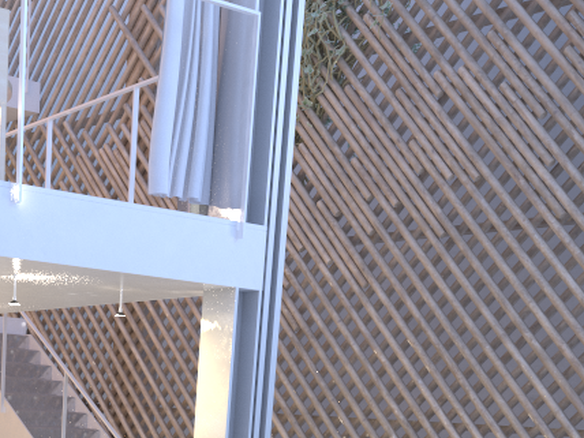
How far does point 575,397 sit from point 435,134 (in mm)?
1276

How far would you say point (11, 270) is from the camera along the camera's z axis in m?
3.02

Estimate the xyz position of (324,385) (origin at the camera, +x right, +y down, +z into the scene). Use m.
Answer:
(0.16, 0.71, 5.27)

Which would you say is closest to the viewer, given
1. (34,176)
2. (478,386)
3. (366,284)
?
(478,386)

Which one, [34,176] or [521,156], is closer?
[521,156]

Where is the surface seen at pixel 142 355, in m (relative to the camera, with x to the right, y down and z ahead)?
(-0.80, 0.69, 6.37)

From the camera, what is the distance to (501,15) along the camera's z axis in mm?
5073

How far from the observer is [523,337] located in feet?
15.4

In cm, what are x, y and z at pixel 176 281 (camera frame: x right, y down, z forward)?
(-30, 15, 310)

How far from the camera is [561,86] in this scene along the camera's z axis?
15.8 ft

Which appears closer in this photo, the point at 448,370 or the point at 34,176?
the point at 448,370

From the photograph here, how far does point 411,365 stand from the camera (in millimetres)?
4970

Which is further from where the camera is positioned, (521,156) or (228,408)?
(521,156)

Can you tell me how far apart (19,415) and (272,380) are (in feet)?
10.6

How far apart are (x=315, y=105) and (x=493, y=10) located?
2.99ft

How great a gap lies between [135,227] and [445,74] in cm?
250

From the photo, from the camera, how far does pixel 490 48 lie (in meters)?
5.00

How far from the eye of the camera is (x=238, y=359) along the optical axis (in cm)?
324

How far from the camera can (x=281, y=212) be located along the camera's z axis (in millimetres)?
3287

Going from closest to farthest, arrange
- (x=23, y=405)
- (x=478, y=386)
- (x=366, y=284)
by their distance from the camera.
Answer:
(x=478, y=386), (x=366, y=284), (x=23, y=405)

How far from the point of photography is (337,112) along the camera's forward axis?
5504 mm

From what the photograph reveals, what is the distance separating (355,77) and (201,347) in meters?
2.44

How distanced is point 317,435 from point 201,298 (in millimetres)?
1064
